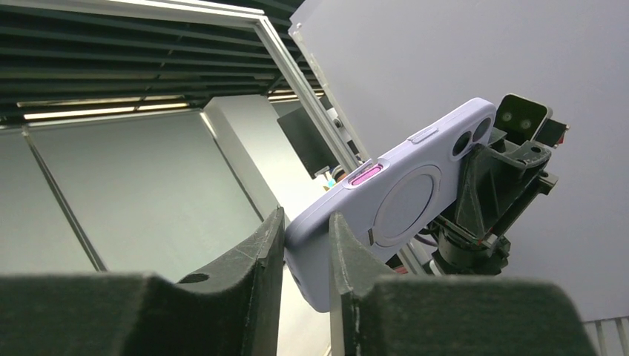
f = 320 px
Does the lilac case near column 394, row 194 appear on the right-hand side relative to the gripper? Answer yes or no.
Yes
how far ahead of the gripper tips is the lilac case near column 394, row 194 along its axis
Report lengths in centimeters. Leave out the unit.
2.0
